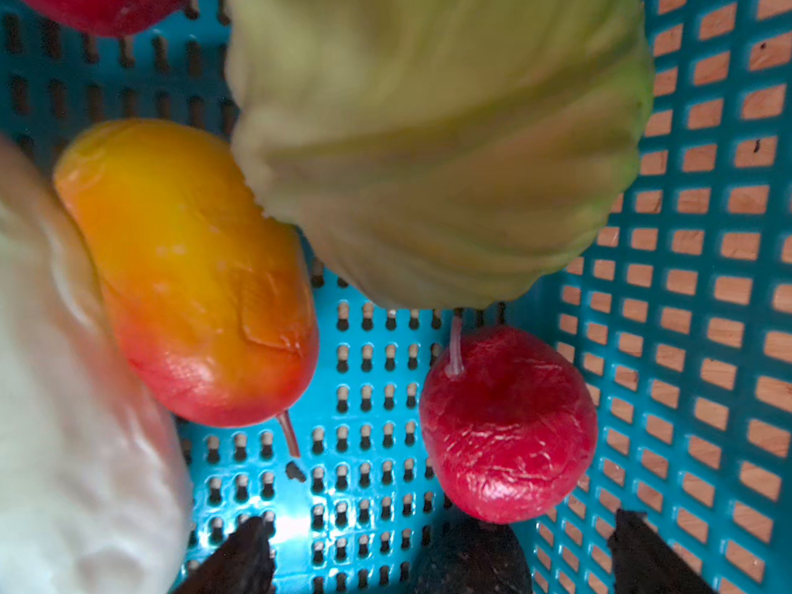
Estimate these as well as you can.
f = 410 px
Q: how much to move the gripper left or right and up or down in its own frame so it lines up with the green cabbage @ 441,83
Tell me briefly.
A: Move 1mm to the right and 87mm up.
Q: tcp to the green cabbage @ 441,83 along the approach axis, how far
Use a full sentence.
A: In the gripper's forward direction, the gap from the tips to the green cabbage @ 441,83 measures 14mm.
